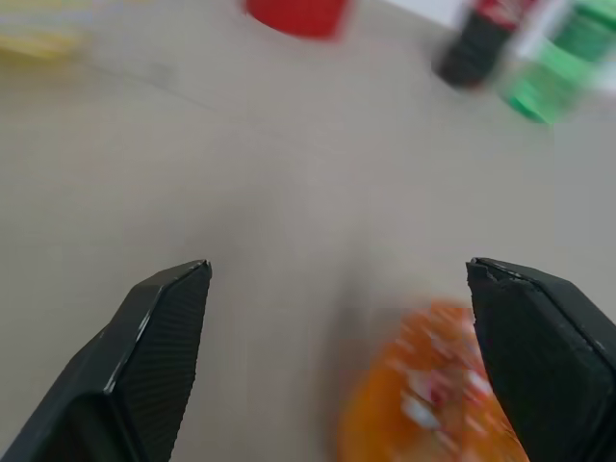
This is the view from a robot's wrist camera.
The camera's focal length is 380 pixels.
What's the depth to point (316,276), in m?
0.170
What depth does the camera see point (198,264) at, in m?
0.093
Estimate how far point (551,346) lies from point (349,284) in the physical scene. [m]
0.112
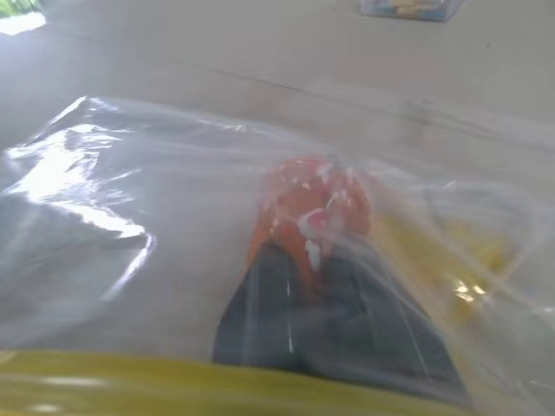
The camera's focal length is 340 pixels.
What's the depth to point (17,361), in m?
0.070
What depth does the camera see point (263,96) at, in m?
0.234
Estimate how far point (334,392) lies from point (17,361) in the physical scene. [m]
0.065
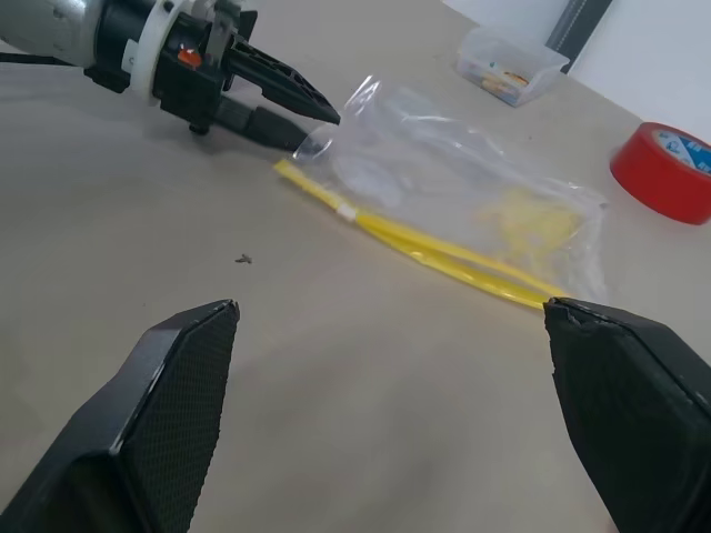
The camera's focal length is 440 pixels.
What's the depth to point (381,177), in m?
0.324
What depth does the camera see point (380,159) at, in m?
0.339
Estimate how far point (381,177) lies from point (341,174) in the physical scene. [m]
0.032
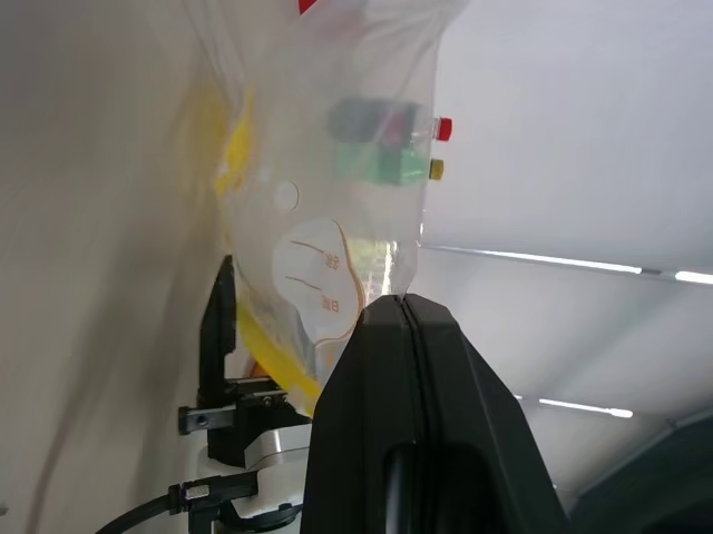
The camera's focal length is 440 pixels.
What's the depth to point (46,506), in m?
0.153
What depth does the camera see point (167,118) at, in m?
0.202
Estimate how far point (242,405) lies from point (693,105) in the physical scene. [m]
1.018
